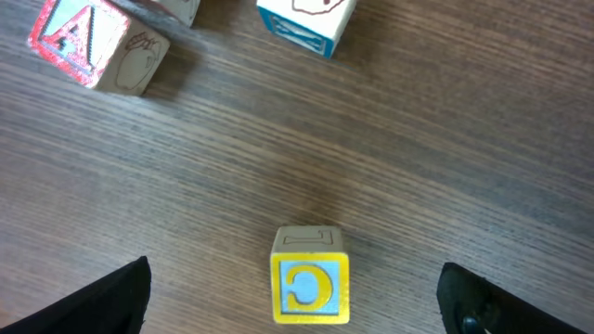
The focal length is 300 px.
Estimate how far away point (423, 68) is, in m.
0.13
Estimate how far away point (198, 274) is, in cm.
14.8
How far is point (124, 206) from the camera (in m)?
0.15
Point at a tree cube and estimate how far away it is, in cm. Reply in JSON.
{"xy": [308, 21], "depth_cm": 10.0}
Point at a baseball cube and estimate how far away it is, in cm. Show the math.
Location: (308, 256)
Opposite edges: (271, 275), (348, 274)
Size in the image = √((348 − 271)² + (275 − 274)²) = 77 px
Physical size ≈ 2.9 cm
Distance = focal length × physical size ÷ size in the image = 300 × 2.9 ÷ 77 = 11.3 cm
